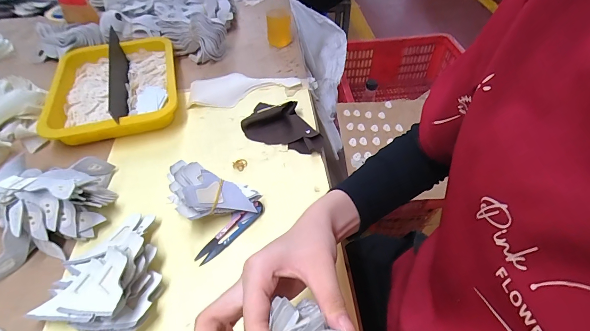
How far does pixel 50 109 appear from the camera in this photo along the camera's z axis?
1.604ft

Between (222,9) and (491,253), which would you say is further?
(222,9)

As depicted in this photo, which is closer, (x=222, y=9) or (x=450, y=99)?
(x=450, y=99)

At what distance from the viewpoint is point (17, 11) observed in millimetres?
819

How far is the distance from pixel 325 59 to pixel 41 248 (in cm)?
76.4

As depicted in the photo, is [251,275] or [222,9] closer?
[251,275]

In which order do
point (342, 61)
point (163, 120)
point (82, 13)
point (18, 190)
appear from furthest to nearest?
1. point (342, 61)
2. point (82, 13)
3. point (163, 120)
4. point (18, 190)

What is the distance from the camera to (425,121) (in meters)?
0.38

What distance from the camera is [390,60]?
1178 mm

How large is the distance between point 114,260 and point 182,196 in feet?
0.30

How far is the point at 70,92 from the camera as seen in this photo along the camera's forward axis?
0.55 m

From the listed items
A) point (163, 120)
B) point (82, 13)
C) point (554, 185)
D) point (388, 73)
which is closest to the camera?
point (554, 185)

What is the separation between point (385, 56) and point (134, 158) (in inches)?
38.54

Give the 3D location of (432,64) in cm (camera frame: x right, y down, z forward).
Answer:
(50.0, -36.9, 115.9)

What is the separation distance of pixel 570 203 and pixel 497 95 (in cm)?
9.6

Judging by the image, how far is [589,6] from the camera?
0.19 m

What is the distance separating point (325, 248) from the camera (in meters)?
0.25

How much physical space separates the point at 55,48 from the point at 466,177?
74.3 cm

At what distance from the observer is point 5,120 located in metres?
0.50

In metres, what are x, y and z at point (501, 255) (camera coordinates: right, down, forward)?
(0.146, 0.064, 0.225)

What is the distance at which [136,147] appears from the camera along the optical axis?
488 millimetres

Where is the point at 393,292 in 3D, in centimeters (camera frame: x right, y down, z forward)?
(13.6, 17.5, 43.9)

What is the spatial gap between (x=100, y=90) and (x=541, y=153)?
1.996 ft
